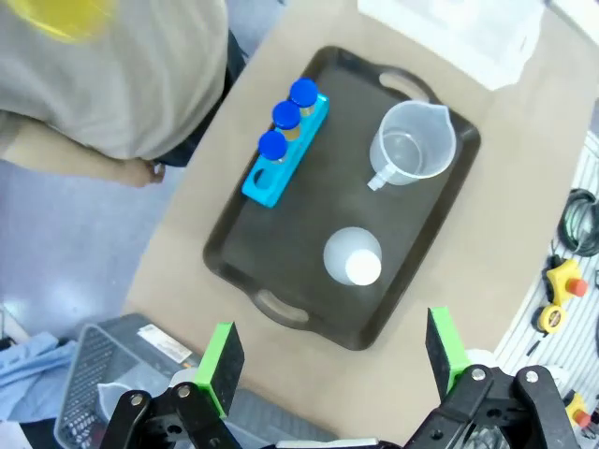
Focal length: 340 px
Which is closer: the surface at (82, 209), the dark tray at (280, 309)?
The dark tray at (280, 309).
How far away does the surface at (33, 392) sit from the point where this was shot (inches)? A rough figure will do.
About 39in.
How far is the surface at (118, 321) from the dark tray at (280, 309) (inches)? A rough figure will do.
About 10in.
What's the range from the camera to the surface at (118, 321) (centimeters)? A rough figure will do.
About 46cm.
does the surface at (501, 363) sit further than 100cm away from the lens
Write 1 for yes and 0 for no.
0
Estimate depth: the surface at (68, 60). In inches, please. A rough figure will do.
About 12in.
